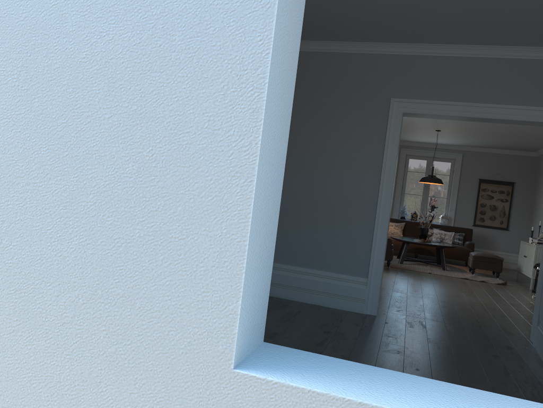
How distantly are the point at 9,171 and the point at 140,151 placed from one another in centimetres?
35

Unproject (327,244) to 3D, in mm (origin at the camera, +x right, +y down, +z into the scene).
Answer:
(593, 453, 4940)

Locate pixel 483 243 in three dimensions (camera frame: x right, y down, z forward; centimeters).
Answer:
(502, 100, 1115)

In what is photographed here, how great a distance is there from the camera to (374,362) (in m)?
3.37

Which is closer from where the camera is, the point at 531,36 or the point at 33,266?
the point at 33,266

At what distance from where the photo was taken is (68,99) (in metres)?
1.06

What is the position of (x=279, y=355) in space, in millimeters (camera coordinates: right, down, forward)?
(17, 343, 1049)

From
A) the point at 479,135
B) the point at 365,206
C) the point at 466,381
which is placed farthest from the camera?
the point at 479,135

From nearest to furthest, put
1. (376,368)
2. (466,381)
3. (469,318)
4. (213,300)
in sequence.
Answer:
(213,300) → (376,368) → (466,381) → (469,318)

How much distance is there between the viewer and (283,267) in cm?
505

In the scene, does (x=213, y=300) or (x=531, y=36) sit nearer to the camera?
(x=213, y=300)

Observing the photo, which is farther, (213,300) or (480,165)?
(480,165)

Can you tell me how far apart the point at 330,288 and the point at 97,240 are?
4063 millimetres

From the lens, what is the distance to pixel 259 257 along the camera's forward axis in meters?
1.01

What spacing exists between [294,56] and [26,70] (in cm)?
62

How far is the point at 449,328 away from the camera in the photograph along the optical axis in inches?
183

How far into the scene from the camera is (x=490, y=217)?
1108 cm

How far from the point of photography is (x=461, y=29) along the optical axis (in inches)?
163

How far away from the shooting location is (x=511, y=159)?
36.1 feet

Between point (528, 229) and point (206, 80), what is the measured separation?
1150 centimetres

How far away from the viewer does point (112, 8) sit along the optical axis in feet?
3.37

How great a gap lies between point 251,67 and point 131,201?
0.38m

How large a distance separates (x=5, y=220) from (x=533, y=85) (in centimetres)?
465
